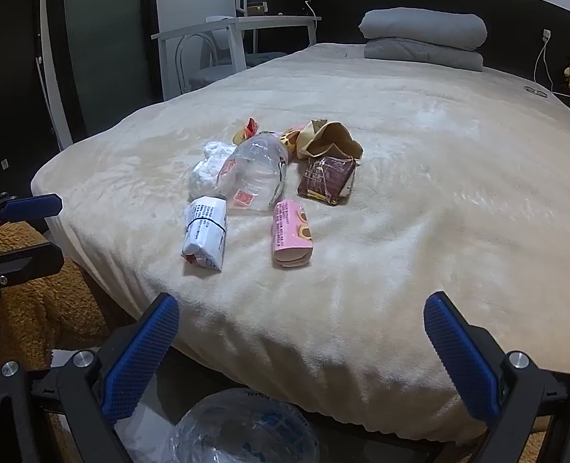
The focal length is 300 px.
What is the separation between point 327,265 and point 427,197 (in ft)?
0.47

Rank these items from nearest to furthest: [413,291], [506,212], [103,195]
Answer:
[413,291] < [506,212] < [103,195]

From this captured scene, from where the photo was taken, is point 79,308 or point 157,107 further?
point 157,107

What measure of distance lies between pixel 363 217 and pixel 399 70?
101.1cm

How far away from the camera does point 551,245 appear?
24.5cm

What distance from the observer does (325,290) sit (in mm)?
252

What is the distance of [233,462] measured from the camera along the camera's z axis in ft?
1.54

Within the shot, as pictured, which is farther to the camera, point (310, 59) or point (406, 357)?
point (310, 59)

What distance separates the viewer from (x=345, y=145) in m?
0.35

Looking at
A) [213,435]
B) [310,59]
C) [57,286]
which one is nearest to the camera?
[57,286]

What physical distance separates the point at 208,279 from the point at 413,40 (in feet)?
5.07

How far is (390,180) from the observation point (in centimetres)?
33.5

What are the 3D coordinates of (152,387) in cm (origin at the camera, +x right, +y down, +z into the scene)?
(-33.0, 38.9, 62.4)

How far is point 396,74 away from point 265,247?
950 mm

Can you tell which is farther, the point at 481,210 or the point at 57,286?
the point at 57,286

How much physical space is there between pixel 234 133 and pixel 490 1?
1908 millimetres

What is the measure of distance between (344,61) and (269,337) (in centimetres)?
131.8

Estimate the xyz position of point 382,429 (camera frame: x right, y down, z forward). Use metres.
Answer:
(0.101, 0.215, 0.261)

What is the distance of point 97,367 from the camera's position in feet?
0.23

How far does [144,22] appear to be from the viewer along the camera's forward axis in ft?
4.19

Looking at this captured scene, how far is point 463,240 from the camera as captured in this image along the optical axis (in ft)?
0.89

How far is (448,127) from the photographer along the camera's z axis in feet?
1.55

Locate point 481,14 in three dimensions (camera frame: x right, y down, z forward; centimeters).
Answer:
(120.1, -132.1, 118.6)
